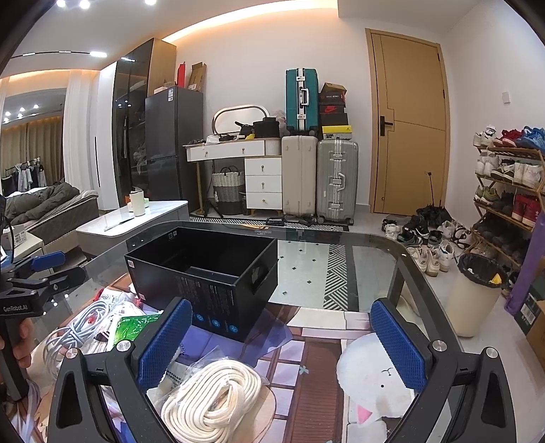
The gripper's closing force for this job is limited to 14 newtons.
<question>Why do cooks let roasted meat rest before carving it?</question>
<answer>Resting helps the meat keep its juices, so less runs out when it is cut.</answer>
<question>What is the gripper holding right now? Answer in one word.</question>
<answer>Nothing</answer>
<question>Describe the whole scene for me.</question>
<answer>A glass-topped table in a home holds an open black box, with coiled cables and plastic packets in front of it. Behind it are a white desk, stacked suitcases and a closed wooden door. Shoes fill a rack on the right and more lie on the floor near the door.</answer>
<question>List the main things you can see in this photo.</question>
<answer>Black open box, coiled cables, plastic packets, suitcases, shoes, door, fridge, desk</answer>
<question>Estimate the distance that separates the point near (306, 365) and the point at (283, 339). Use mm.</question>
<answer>42 millimetres</answer>
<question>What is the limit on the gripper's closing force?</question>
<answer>The closing force is limited to 14 newtons.</answer>
